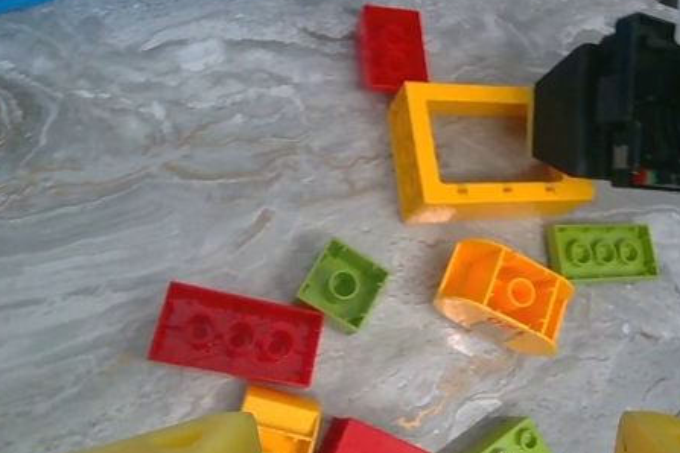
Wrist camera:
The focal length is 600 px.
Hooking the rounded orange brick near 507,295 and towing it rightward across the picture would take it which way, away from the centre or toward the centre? away from the centre
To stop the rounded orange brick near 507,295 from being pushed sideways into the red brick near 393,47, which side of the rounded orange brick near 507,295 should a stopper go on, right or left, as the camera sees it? left
